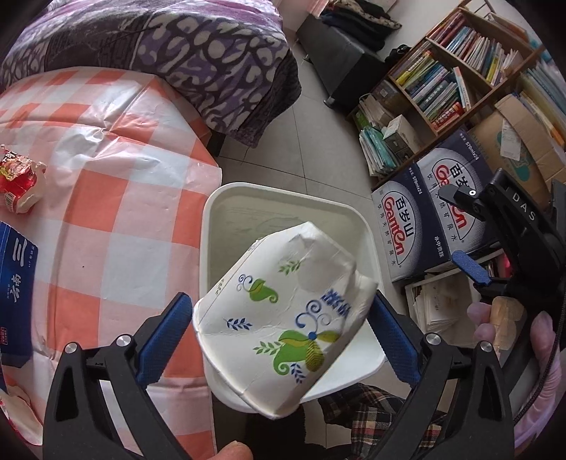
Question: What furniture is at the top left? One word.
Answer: Bed

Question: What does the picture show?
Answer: A black gripper holds a crumpled white item with a green and blue leafy print over a white bin, beside an orange-and-white checked cloth in a room with books and boxes.

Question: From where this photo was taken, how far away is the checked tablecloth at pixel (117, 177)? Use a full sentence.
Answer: In this image, the depth of the checked tablecloth at pixel (117, 177) is roughly 176 mm.

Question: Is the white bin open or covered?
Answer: The white bin is open at the top.

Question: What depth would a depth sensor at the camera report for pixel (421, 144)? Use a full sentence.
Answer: The distance between the lens and pixel (421, 144) is 655 mm.

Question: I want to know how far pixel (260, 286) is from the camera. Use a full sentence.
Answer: Pixel (260, 286) is at a depth of 93 mm.

